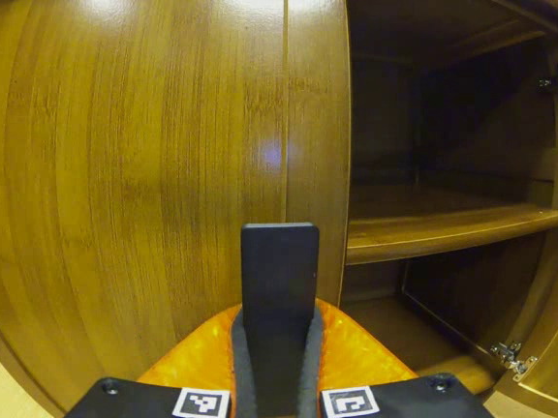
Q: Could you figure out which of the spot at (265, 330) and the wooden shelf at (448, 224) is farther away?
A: wooden shelf at (448, 224)
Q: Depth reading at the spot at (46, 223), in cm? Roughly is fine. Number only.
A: 14
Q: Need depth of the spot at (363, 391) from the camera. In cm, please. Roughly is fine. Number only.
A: 7
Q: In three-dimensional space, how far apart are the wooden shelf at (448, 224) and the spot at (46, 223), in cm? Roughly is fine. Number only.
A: 28
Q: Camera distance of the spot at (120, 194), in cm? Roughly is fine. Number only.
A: 14
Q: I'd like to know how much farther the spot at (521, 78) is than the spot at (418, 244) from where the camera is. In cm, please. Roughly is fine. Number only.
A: 5
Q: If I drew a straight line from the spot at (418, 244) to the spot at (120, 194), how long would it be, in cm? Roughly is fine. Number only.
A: 19
